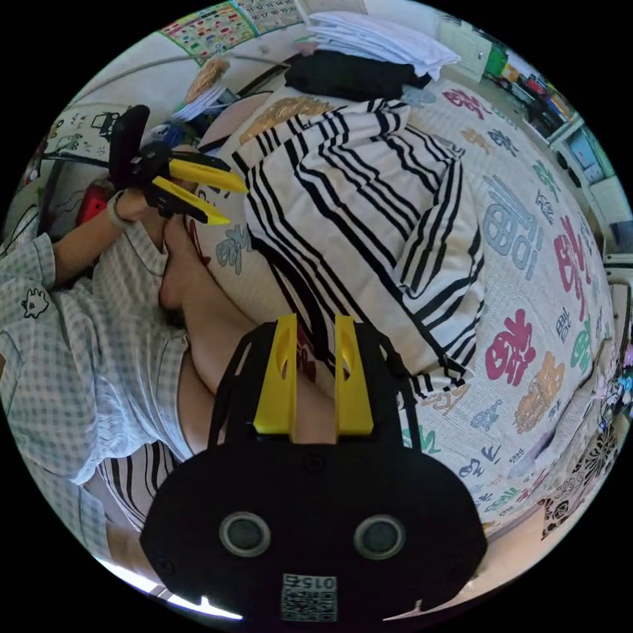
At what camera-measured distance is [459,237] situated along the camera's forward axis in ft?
0.522

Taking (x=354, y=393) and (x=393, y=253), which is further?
(x=393, y=253)

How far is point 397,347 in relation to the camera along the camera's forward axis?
21.0cm

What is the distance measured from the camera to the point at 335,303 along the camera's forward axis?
22.4 cm

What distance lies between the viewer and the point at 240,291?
0.868 ft

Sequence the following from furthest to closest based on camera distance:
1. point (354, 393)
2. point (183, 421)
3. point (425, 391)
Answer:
point (425, 391), point (183, 421), point (354, 393)

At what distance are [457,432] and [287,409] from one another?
0.316 m

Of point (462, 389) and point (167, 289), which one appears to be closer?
point (462, 389)

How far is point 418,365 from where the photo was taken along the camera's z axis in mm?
207

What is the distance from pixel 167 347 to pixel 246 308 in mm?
135

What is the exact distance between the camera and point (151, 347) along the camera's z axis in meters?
0.205

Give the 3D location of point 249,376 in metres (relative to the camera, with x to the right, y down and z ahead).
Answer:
(-0.030, 0.024, 0.076)

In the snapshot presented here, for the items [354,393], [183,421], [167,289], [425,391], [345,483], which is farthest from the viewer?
[167,289]

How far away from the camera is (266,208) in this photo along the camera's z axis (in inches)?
8.87

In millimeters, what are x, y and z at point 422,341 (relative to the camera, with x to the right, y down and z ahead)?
(126, 25, 201)

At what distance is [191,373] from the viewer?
19.4cm

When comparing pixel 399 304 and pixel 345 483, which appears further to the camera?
pixel 399 304

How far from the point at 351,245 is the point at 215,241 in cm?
21.8

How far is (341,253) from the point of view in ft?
0.703

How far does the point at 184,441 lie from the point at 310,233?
28.8 cm

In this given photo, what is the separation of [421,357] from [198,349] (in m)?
0.276

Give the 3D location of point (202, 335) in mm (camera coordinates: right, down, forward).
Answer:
(-146, 18, 209)
